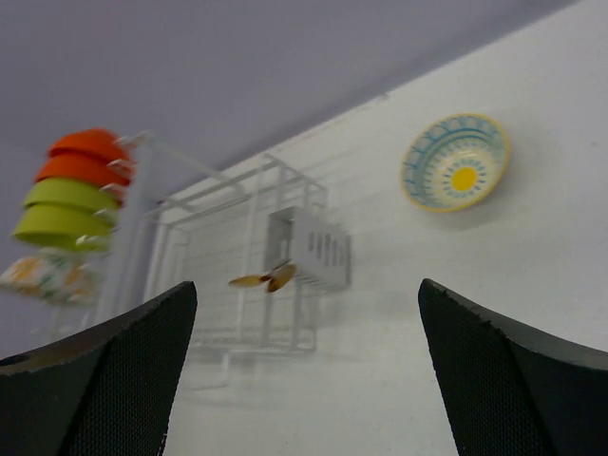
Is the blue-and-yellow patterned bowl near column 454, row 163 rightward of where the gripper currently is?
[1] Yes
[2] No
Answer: 1
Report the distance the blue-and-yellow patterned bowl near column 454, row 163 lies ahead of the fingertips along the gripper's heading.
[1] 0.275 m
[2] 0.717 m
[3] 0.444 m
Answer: 1
